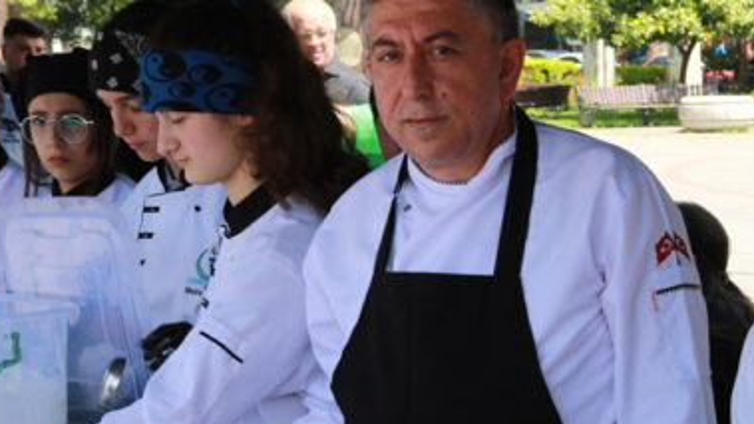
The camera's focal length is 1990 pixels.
Which is the far one, the plastic storage container seen at [86, 281] or the white chef jacket sleeve seen at [657, 387]?
Answer: the plastic storage container
